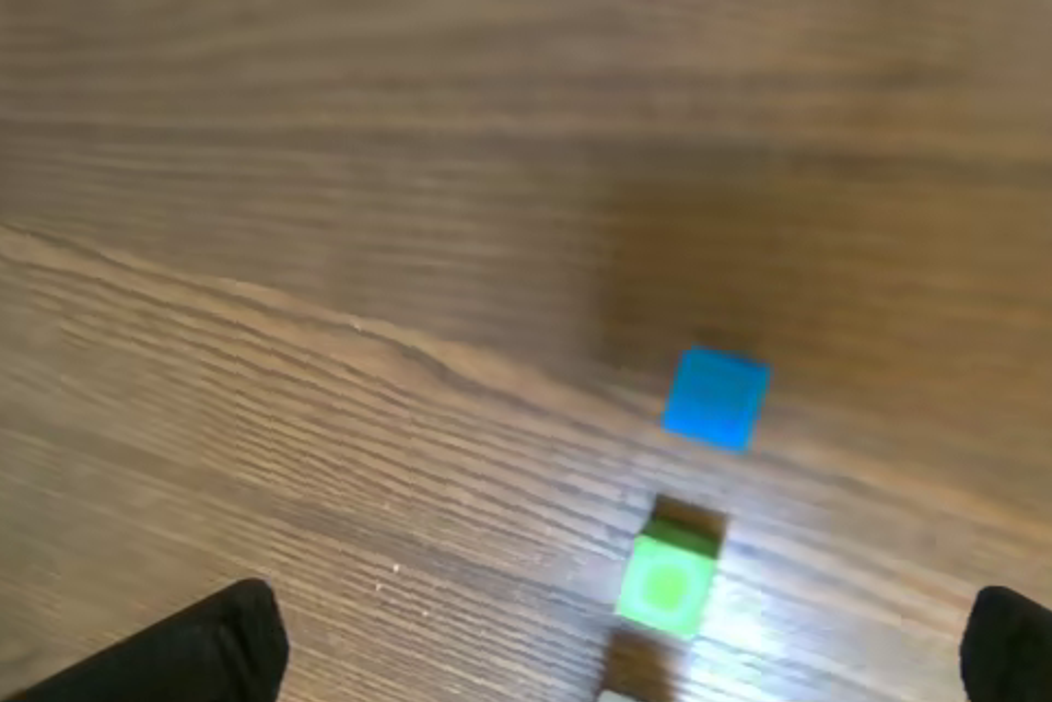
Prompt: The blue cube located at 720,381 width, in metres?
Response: My estimate is 0.026 metres.

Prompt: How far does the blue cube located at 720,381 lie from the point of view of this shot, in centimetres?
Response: Somewhere near 21.9 centimetres.

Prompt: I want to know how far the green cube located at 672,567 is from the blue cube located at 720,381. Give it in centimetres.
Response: My estimate is 6.0 centimetres.

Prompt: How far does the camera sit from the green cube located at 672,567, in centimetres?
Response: Approximately 22.4 centimetres.

